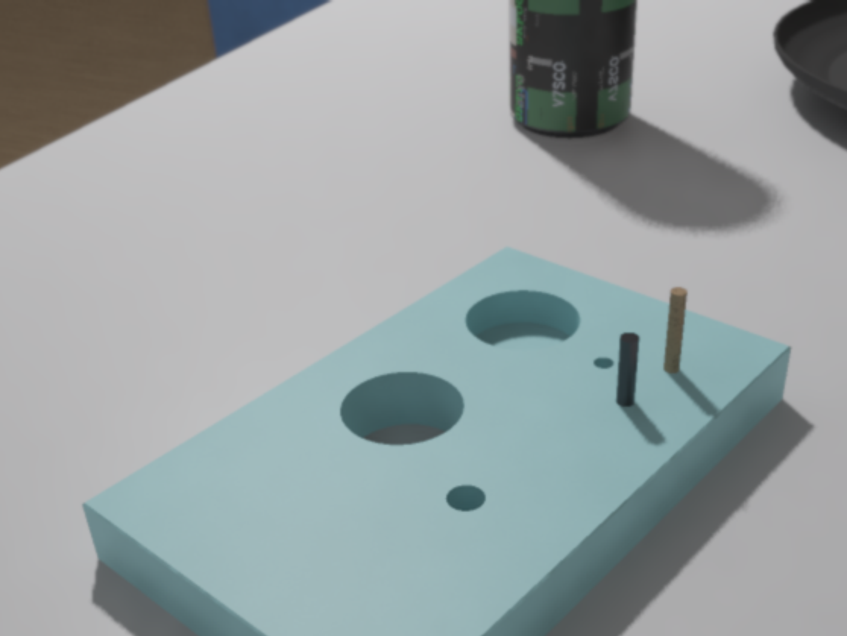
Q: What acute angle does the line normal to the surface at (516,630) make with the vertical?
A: 90 deg
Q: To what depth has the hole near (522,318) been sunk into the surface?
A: 11 mm
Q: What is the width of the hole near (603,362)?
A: 6 mm
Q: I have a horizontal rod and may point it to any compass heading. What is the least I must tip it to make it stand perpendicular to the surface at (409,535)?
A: 90 deg
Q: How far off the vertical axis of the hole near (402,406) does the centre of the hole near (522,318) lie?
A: 52 mm
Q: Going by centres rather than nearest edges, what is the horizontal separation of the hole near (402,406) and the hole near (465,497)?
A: 39 mm
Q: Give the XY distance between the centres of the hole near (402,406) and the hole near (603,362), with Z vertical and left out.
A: 56 mm
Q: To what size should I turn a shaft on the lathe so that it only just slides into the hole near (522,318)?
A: 33 mm
